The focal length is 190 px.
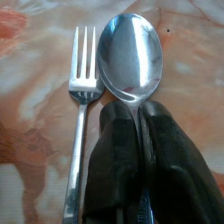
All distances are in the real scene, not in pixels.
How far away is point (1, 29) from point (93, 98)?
0.110m

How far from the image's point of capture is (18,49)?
0.140 m

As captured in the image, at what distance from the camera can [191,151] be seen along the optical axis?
0.062 meters

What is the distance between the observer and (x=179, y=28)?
160mm

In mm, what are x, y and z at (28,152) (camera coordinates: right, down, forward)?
(-44, 21, 97)

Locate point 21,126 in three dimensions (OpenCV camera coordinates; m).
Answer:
(-0.051, 0.008, 0.105)

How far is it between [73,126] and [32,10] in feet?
0.427

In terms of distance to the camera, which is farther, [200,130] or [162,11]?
[162,11]

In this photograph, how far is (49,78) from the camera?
0.409 ft

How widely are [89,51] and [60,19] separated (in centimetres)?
5.7

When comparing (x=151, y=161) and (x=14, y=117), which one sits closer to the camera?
(x=151, y=161)

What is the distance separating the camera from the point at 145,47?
0.415 ft

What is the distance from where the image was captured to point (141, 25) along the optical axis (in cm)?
13.1

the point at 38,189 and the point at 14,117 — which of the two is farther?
the point at 14,117

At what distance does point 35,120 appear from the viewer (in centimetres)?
10.7

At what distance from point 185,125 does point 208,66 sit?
0.056 metres

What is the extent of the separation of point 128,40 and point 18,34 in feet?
0.302

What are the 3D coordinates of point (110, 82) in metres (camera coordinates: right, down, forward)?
(-0.001, -0.019, 0.118)

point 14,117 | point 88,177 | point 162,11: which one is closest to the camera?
point 88,177

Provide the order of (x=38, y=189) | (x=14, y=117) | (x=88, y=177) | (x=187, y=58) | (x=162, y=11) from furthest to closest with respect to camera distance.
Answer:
(x=162, y=11) → (x=187, y=58) → (x=14, y=117) → (x=38, y=189) → (x=88, y=177)

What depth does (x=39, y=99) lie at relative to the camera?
116 mm

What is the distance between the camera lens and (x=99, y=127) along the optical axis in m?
0.097

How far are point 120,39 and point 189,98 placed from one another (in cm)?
5.8
